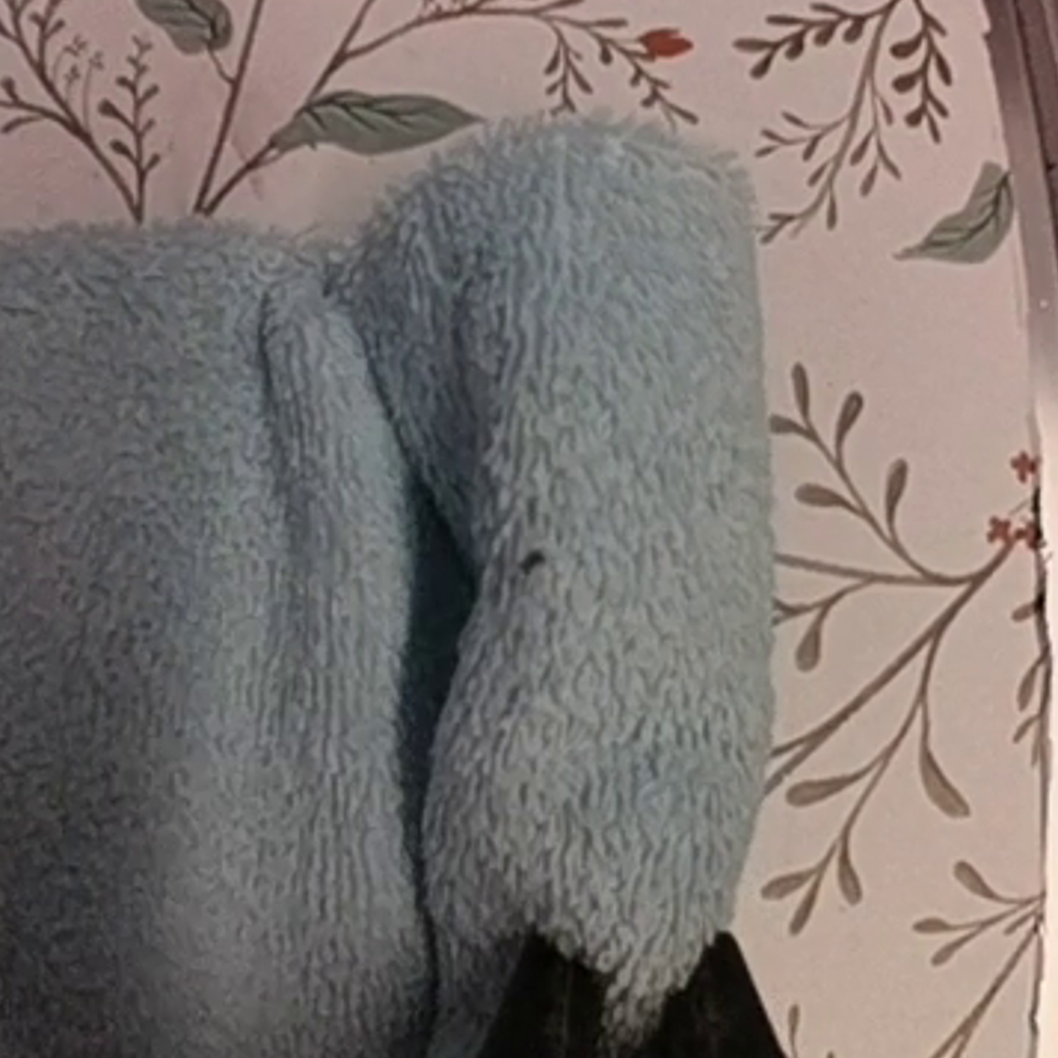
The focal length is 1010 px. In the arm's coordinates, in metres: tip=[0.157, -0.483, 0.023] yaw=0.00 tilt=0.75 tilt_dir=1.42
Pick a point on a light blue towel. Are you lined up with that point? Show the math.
Light blue towel: at (232, 626)
Where the gripper would land, going straight down: (631, 973)
Gap right in the picture ≈ -0.044 m
Gap up in the picture ≈ 0.035 m
Picture right, in the arm's axes = (cos(yaw), sin(yaw)) = (cos(0.00), sin(0.00)) = (1.000, 0.000)
Picture up, in the arm's axes = (-sin(yaw), cos(yaw)) = (0.000, 1.000)
Move = gap right · picture right + gap up · picture up = -0.044 · (1.000, 0.000) + 0.035 · (0.000, 1.000) = (-0.044, 0.035) m
New position = tip + move = (0.157, -0.483) + (-0.044, 0.035) = (0.113, -0.448) m
Distance to move = √((-0.044)² + 0.035²) = 0.056 m
Lined up (within 0.02 m)? 0.056 ≥ 0.02, so no
